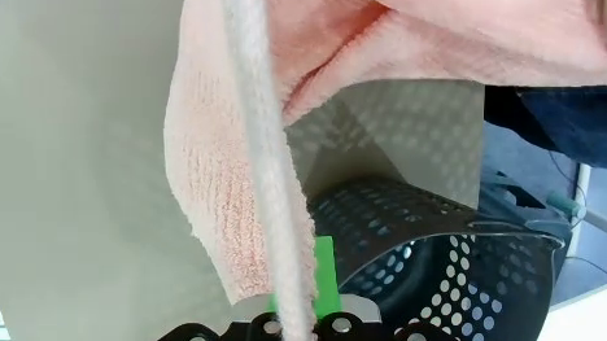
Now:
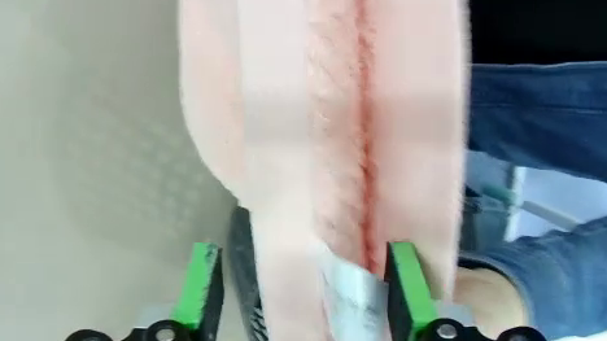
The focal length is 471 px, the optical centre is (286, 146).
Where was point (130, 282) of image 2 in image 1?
[171, 295]
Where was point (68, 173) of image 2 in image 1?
[107, 180]
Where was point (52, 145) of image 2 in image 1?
[91, 151]
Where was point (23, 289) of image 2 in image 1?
[59, 297]
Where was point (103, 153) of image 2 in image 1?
[145, 161]
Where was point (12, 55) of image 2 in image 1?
[49, 54]
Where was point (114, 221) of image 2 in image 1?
[156, 232]
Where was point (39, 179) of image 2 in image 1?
[77, 186]
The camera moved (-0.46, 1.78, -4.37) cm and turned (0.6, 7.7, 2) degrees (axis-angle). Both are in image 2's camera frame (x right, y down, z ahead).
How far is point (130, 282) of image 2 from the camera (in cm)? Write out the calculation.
In image 1: (171, 295)
Lens distortion: too large to triangulate
Depth ≈ 52.5 cm
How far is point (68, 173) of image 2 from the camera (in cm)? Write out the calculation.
In image 1: (107, 180)
Lens distortion: too large to triangulate
Depth ≈ 47.6 cm
